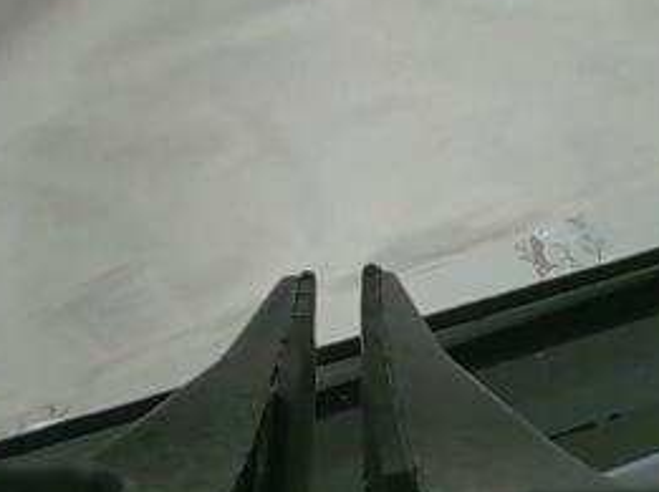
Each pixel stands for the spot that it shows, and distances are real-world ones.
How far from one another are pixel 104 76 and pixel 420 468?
156mm

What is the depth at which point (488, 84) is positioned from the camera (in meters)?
0.253

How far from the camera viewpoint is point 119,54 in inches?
8.27

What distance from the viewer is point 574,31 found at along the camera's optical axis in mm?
249

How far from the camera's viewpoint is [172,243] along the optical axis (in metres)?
0.259

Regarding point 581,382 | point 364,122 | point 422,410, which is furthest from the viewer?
point 581,382

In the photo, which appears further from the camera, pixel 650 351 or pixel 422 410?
pixel 650 351

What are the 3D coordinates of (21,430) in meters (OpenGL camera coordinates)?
(-0.091, -0.054, -0.297)

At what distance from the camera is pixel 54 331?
26.9 centimetres

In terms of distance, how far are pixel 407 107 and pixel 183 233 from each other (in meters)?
0.066

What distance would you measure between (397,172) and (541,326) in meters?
0.119

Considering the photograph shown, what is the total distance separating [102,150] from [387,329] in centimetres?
13.1

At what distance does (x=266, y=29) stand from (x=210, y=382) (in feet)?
0.437

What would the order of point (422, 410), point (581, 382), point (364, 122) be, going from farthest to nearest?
point (581, 382), point (364, 122), point (422, 410)

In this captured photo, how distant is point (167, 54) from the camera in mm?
214

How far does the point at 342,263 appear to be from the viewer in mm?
287

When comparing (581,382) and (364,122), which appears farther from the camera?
(581,382)

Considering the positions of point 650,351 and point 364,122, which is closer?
point 364,122

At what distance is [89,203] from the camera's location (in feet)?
0.783

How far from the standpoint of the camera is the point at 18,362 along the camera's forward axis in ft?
0.898

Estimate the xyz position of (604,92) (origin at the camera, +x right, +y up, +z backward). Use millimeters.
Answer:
(76, 43, -271)

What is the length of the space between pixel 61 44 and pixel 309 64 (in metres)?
0.057

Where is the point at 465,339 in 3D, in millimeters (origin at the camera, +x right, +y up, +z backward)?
(47, -32, -346)
